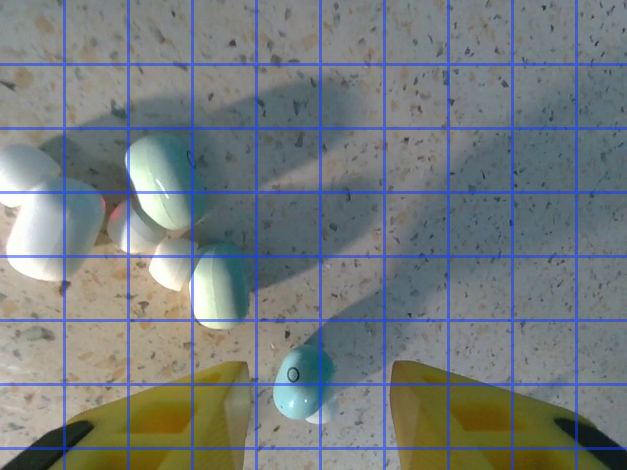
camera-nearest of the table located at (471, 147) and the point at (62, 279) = the point at (62, 279)
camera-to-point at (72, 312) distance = 8.9 centimetres
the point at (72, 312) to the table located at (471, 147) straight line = 13.1 centimetres
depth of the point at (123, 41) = 8.4 centimetres
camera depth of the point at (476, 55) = 12.8 centimetres
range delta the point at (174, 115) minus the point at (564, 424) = 3.0 centimetres
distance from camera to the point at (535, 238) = 16.1 centimetres
